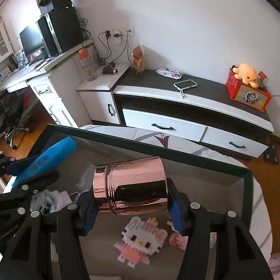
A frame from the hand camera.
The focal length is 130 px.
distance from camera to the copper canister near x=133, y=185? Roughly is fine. About 3 inches
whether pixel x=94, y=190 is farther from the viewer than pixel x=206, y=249 Yes
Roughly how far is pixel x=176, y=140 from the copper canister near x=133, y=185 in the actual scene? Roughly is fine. About 5 inches
